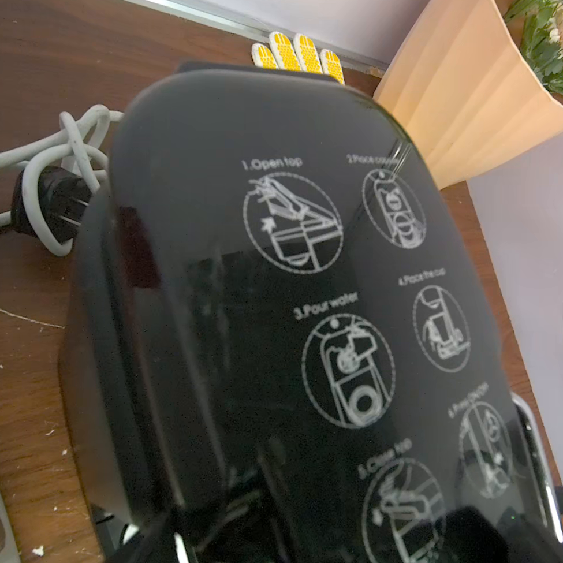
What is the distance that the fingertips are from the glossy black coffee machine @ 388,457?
Around 3.1 cm, I'd say.
